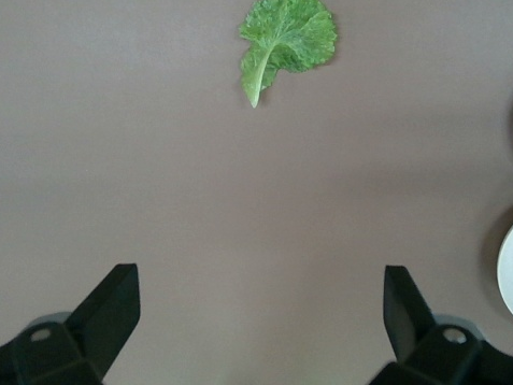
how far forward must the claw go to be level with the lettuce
41.8 centimetres
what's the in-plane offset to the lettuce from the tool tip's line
Right by 1.3 centimetres; up by 16.5 centimetres
